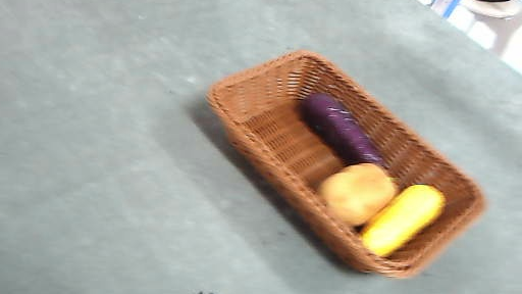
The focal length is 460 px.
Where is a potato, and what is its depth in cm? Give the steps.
Pixel: (358, 194)
Endpoints: (341, 170), (376, 214)
Size in the image = sqrt((376 - 341)^2 + (214 - 170)^2) = 56 px
Physical size: about 6.1 cm
Depth = focal length * physical size / size in the image = 460 * 6.1 / 56 = 50.1 cm
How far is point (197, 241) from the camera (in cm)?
48.1
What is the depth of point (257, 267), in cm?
47.7
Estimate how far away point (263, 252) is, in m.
0.489
